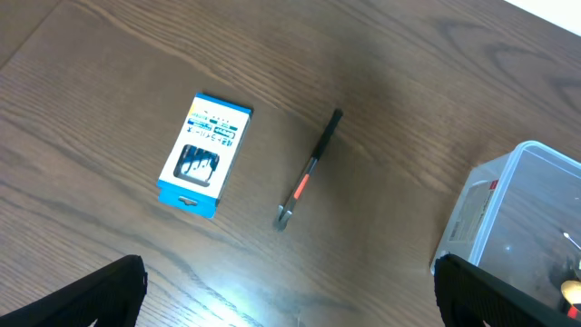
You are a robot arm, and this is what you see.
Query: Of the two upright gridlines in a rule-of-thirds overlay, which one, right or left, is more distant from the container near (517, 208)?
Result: Left.
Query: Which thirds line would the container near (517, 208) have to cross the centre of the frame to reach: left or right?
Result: Left.
